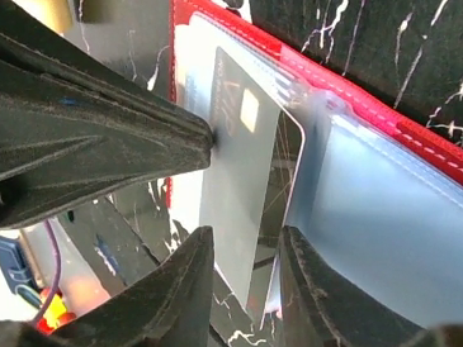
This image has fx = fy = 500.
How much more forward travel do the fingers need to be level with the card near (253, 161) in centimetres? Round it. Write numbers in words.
two centimetres

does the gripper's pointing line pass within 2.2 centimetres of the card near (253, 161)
yes

